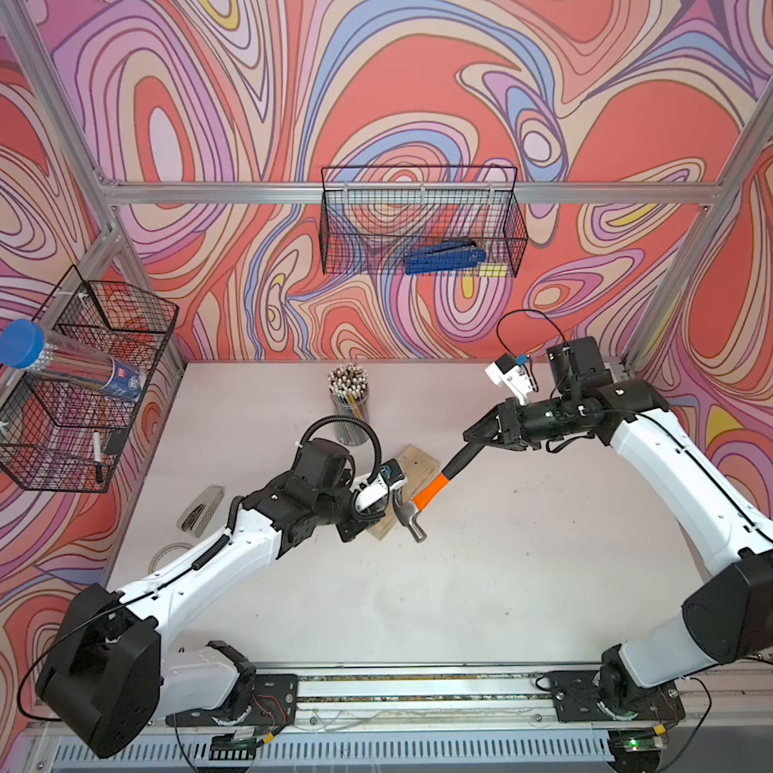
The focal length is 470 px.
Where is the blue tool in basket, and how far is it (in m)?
(440, 255), 0.837 m
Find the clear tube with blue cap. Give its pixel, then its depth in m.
(23, 344), 0.631 m
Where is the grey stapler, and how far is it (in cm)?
(196, 515), 92.6 cm
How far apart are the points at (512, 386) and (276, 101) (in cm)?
63.5
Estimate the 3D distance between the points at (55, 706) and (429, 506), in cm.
51.4
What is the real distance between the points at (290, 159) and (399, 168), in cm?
20.6
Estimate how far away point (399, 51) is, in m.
0.77
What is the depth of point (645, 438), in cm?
52.5
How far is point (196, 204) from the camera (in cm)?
94.7
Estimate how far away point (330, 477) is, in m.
0.66
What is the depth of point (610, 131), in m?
0.85
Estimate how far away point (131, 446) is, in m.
1.05
